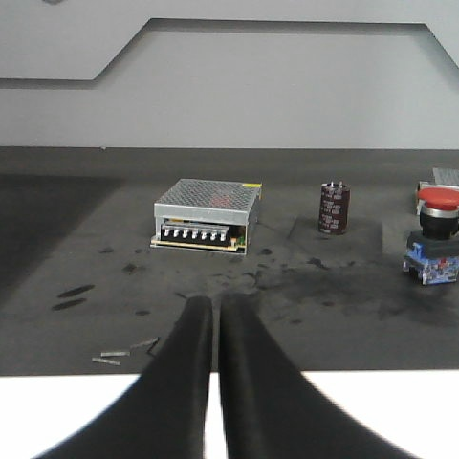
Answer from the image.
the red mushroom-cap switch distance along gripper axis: 262 mm
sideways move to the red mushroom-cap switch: 187 mm to the right
